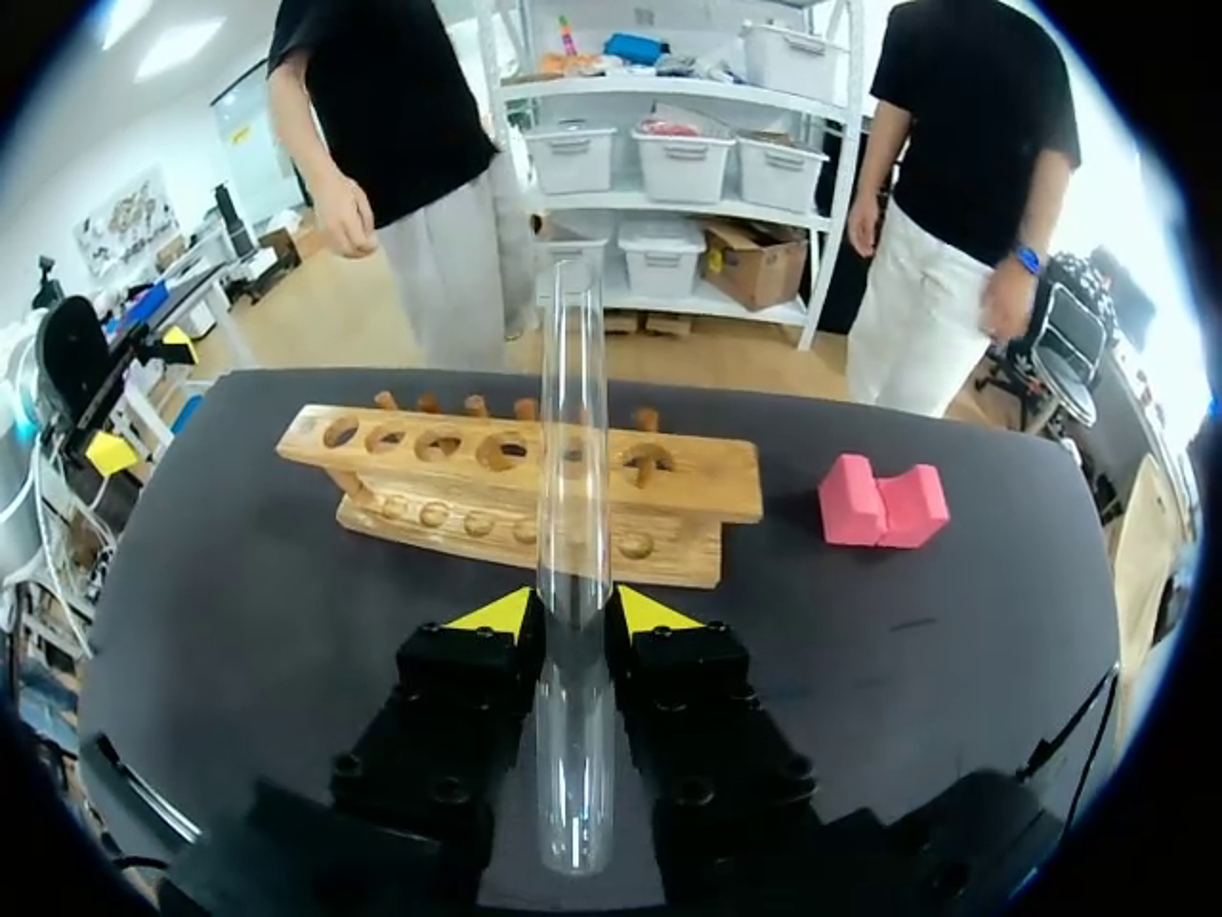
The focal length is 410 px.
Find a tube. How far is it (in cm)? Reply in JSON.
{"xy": [569, 383], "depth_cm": 12.3}
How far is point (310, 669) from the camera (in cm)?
17.3
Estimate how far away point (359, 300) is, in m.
2.039
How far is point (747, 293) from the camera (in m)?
1.345
